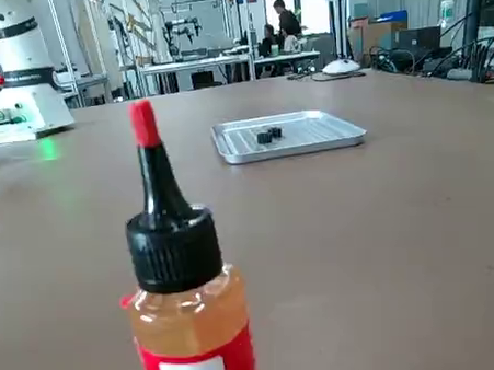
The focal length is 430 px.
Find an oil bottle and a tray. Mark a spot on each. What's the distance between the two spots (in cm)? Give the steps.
Oil bottle: at (186, 309), depth ≈ 10.2 cm
Tray: at (312, 130), depth ≈ 66.0 cm
Gap across the image ≈ 22.8 cm
Depth gap = 66.0 - 10.2 = 55.8 cm
Straight-line distance = √(gap across the image² + depth gap²) = √(22.8² + 55.8²) = 60.3 cm
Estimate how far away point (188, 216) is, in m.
0.101
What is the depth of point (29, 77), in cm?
98.8
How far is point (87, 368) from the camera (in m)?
0.218
